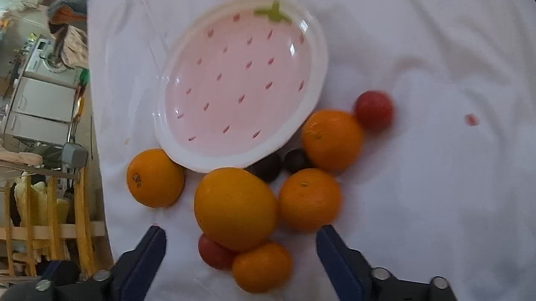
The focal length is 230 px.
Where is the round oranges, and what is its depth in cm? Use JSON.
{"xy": [234, 209], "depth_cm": 13.7}
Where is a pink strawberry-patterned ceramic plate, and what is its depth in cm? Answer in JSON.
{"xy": [239, 84], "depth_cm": 22.1}
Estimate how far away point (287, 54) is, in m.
0.194
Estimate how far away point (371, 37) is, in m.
0.145
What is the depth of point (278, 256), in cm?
14.6
